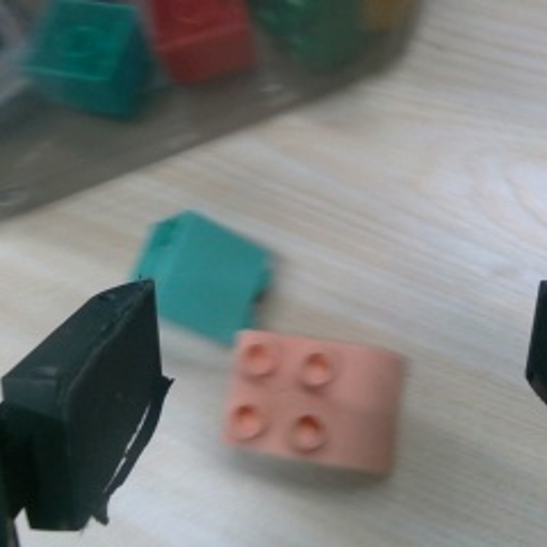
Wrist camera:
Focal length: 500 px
Compared with the pink brick at column 315, row 399, is the teal brick at column 206, row 274 further right or left in the photo? left
Is the width of the pink brick at column 315, row 399 greater than 2 centimetres? Return a boolean. true
Tell me whether the teal brick at column 206, row 274 needs to go down or up in the image to reach the pink brick at column 315, row 399. down
